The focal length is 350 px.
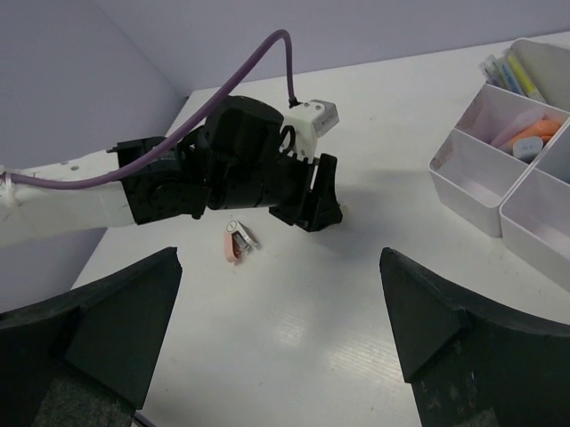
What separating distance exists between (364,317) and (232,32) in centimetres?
62.2

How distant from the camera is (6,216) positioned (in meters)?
0.282

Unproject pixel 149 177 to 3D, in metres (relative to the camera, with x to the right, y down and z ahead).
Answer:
(-0.125, -0.029, 0.303)

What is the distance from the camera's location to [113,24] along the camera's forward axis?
83.3cm

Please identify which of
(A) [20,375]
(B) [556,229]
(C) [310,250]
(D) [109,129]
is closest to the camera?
(A) [20,375]

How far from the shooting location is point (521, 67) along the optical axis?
0.357m

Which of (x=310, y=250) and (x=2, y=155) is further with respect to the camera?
(x=2, y=155)

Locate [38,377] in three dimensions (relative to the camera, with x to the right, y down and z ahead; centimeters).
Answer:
(-4.9, 3.2, 6.7)

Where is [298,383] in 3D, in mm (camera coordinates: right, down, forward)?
(7, 209, 420)

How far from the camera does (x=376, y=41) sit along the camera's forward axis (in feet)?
2.044

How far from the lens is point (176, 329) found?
557 mm

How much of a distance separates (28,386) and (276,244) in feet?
1.580

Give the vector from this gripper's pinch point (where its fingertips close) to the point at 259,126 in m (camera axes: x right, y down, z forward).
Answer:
(-0.025, -0.098, 0.177)

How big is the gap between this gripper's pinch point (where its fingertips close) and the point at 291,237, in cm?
39.0

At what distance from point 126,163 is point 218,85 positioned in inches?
25.73

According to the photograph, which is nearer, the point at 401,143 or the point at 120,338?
the point at 120,338

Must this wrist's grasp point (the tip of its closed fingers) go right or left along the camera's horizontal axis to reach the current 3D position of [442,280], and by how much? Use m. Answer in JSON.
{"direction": "right", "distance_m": 0.050}

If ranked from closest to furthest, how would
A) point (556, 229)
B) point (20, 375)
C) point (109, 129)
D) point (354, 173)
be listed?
1. point (20, 375)
2. point (556, 229)
3. point (354, 173)
4. point (109, 129)

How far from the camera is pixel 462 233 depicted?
0.416 m

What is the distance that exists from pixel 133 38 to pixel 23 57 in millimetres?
247

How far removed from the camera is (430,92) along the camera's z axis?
0.551 m

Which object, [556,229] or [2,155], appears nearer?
[556,229]

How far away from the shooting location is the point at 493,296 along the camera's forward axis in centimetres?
36.8

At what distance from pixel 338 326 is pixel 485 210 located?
0.215 metres

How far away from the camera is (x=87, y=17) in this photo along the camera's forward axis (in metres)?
0.787

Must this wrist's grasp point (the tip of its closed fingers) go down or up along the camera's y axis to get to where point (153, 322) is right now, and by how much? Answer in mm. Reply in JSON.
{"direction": "down", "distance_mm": 20}

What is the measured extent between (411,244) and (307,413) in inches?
9.28
